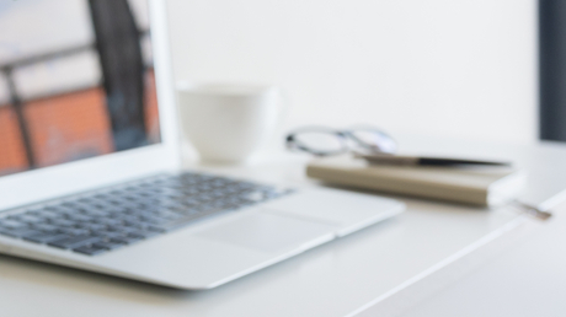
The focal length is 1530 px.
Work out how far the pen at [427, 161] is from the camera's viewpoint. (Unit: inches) about 54.8 in
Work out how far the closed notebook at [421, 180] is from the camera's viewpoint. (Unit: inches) about 52.7 in
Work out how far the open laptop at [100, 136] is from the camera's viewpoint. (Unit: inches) about 53.5 in
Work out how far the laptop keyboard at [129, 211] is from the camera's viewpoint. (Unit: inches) about 48.3 in
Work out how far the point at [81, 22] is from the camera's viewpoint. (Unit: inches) about 53.7 in
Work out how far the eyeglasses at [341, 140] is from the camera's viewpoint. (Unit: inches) about 61.1 in
